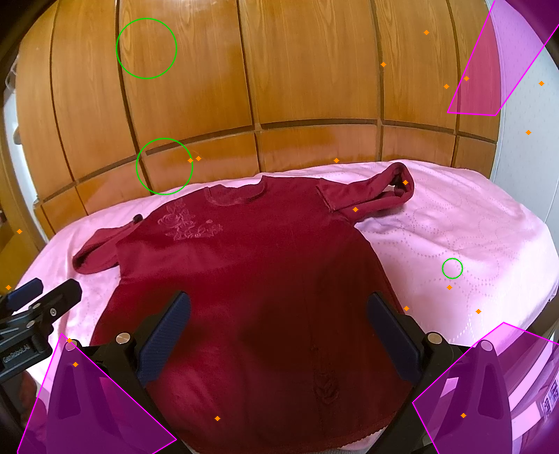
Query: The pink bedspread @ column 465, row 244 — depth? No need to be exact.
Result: Estimated at 0.27 meters.
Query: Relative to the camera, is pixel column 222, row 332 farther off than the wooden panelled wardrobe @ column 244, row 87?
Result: no
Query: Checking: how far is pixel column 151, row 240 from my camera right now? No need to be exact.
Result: Depth: 0.33 meters.
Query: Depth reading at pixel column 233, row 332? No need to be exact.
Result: Its depth is about 0.20 meters.
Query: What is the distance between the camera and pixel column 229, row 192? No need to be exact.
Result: Somewhere near 0.46 meters.
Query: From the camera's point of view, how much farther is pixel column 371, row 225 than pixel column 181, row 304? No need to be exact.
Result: It's 0.26 meters farther away.
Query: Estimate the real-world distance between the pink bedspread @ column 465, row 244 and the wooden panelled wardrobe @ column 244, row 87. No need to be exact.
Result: It's about 0.63 meters.
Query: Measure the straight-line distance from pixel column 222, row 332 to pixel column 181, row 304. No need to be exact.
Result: I'd say 0.13 meters.
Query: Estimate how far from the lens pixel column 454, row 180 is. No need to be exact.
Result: Maybe 0.48 meters.
